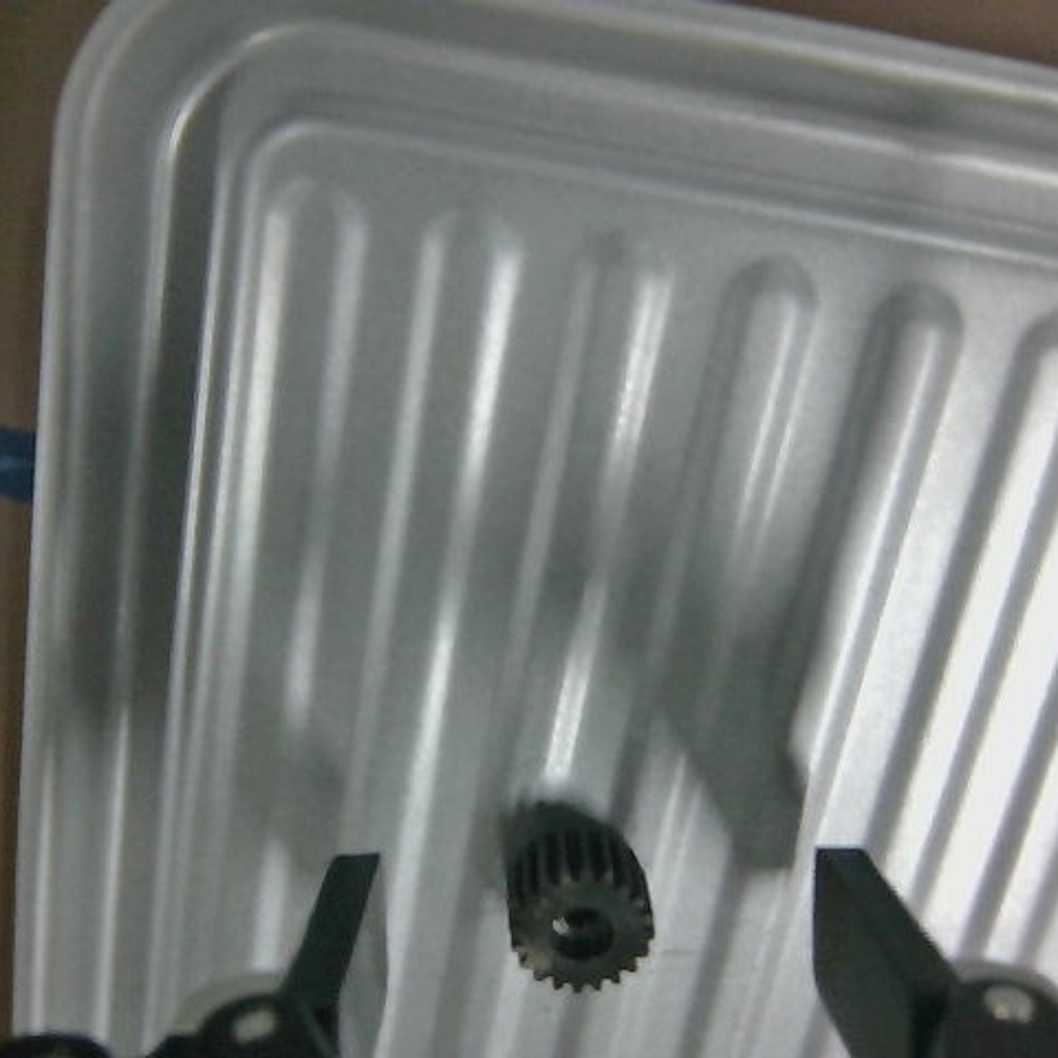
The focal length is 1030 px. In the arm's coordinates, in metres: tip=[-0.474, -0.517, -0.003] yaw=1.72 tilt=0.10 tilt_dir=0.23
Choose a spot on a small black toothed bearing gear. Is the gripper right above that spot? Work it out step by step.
Small black toothed bearing gear: pixel (576, 887)
Going straight down, the gripper lands at: (595, 898)
Gap right in the picture: about -0.004 m
Gap up in the picture: about 0.009 m
Picture right, in the arm's axes = (cos(yaw), sin(yaw)) = (cos(1.72), sin(1.72)) = (-0.149, 0.989)
Picture up, in the arm's axes = (-sin(yaw), cos(yaw)) = (-0.989, -0.149)
Move = gap right * picture right + gap up * picture up = -0.004 * (-0.149, 0.989) + 0.009 * (-0.989, -0.149) = (-0.008, -0.005) m
New position = tip + move = (-0.474, -0.517) + (-0.008, -0.005) = (-0.482, -0.522) m
Length of the move = sqrt((-0.008)^2 + (-0.005)^2) = 0.009 m
Lined up (within 0.02 m)? 0.009 < 0.02, so yes
